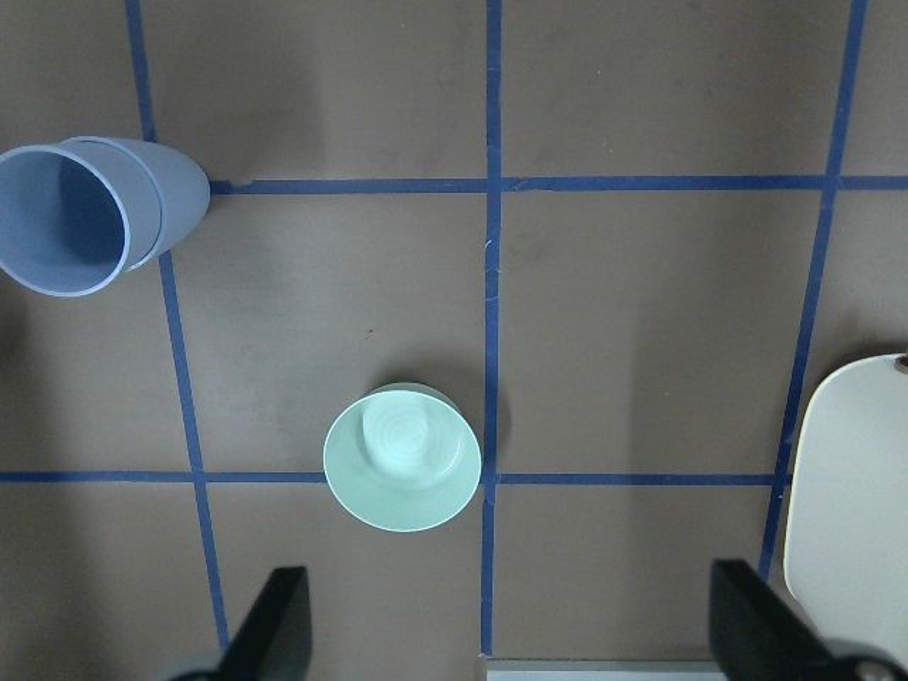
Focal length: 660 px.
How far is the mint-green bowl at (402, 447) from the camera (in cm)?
51.1
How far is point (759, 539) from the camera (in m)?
0.55
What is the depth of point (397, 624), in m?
0.60
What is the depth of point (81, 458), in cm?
55.2
